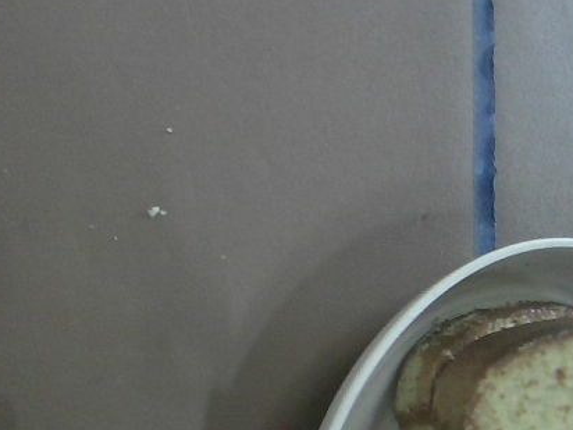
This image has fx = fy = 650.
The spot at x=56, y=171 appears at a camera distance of 17.3 cm.
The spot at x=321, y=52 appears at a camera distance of 21.4 cm.
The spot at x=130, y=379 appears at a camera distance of 18.0 cm.
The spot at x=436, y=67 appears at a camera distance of 23.5 cm.
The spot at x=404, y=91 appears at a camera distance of 22.8 cm.
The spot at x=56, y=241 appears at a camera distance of 17.2 cm.
